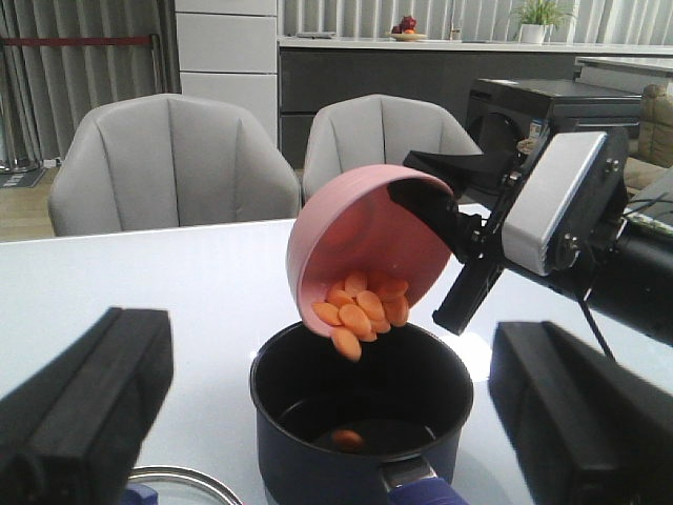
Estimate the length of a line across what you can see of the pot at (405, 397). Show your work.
True size ≈ 14.5 cm
Opposite edges: (257, 413), (468, 413)
Size in the image = 468 − 257 = 211 px
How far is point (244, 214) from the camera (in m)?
1.144
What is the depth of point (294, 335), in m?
0.453
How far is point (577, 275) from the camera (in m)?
0.293
